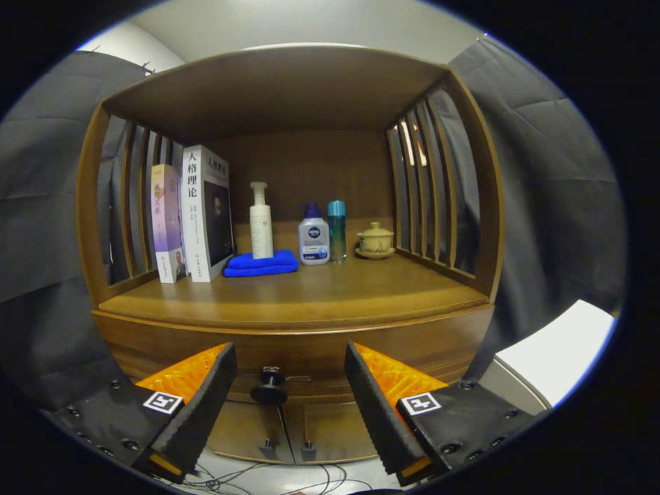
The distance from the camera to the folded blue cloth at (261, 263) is 388 millimeters.
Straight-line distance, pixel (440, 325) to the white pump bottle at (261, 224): 375 millimeters.
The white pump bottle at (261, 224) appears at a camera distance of 442 millimeters.
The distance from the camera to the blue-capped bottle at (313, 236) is 441 millimeters.
